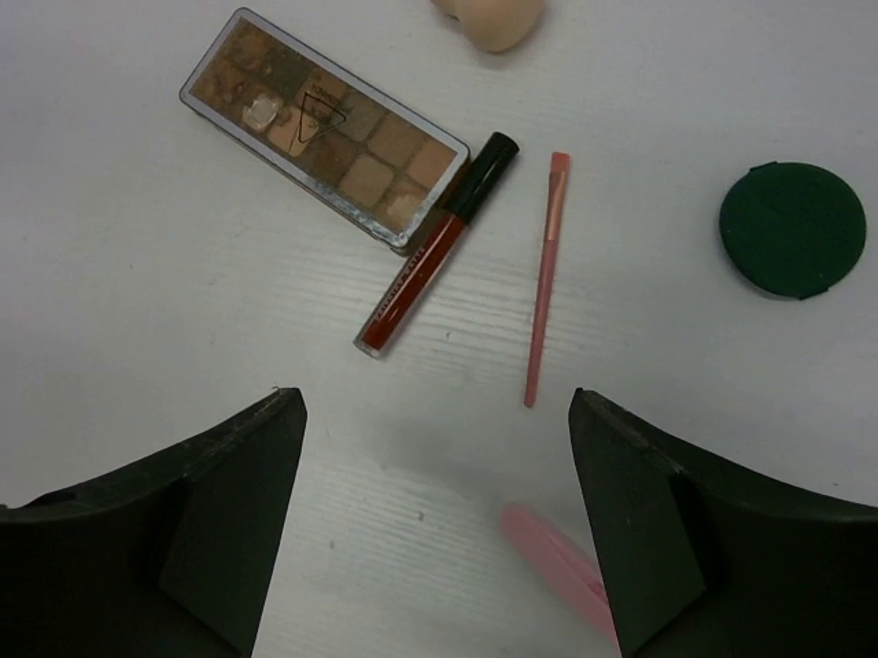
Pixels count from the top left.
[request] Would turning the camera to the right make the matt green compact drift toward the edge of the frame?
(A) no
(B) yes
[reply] (A) no
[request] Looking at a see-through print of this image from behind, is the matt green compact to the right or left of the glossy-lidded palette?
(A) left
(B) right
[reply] (A) left
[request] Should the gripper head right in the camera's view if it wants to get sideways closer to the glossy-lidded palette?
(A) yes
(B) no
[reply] (B) no
